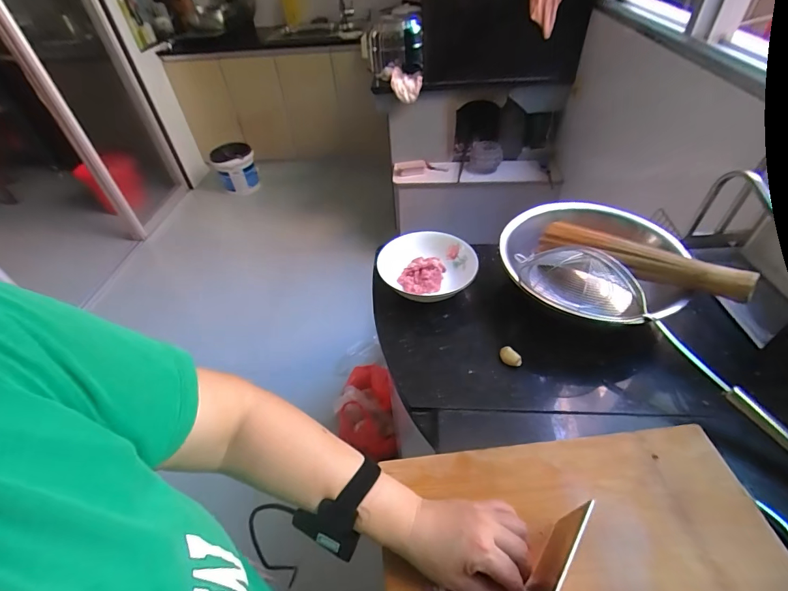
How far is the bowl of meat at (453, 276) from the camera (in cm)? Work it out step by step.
Endpoints: (374, 266), (478, 266)
Real size: about 18.6 cm
Size in the image = 478 - 374 = 104 px
Focal length: about 380 px
Distance from the camera = focal length * real size / size in the image = 380 * 18.6 / 104 = 68.0 cm
